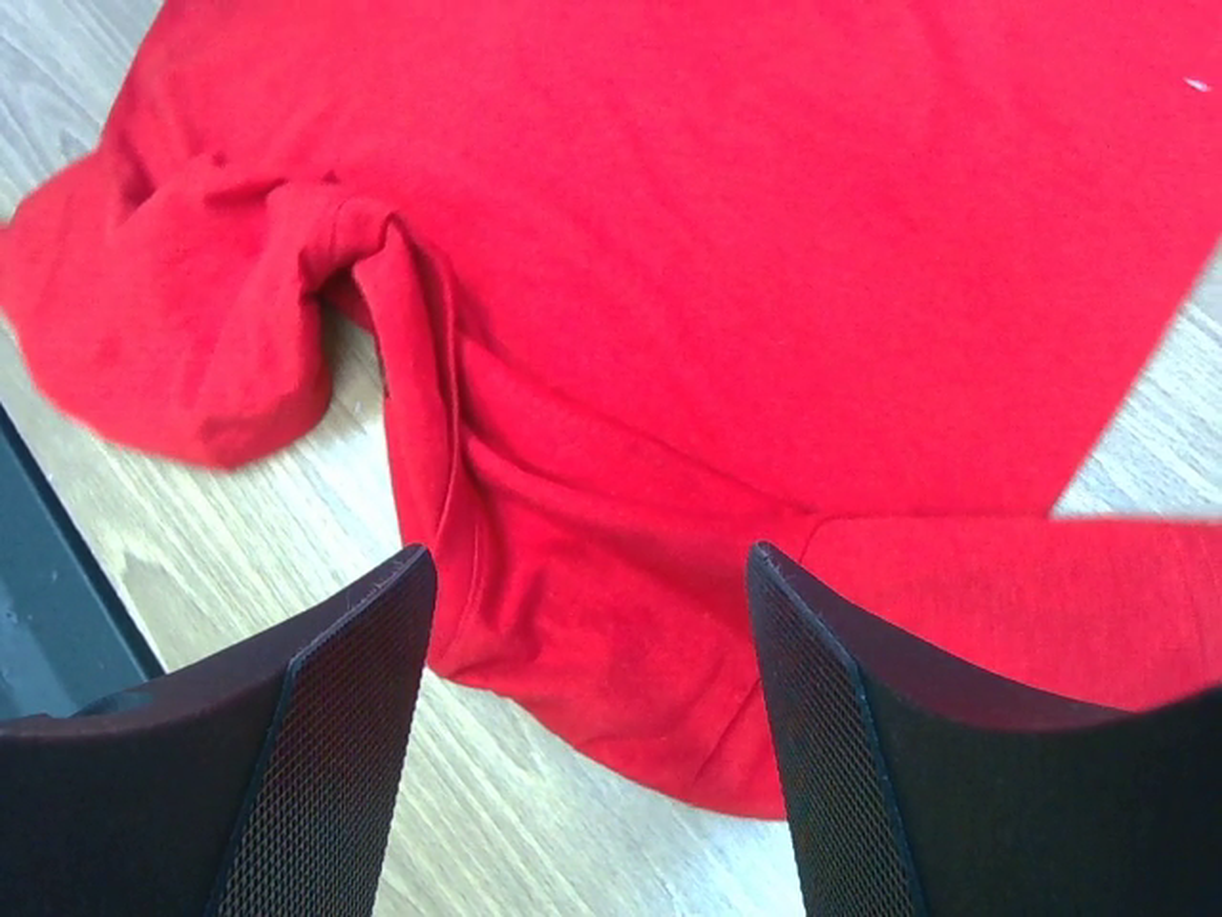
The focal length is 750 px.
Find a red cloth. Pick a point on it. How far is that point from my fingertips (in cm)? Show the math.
Where the fingertips would meet: pixel (585, 561), depth ≈ 14.9 cm
Red cloth: pixel (816, 277), depth ≈ 26.5 cm
Forward = object depth - fingertip depth = 26.5 - 14.9 = 11.6 cm
Right of the fingertips ≈ 7.7 cm
Down from the fingertips ≈ -8.5 cm
Total distance = sqrt(forward^2 + right^2 + down^2) = sqrt(11.6^2 + 7.7^2 + (-8.5)^2) = 16.3 cm
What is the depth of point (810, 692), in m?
0.10
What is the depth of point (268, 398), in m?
0.30
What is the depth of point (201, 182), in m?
0.30
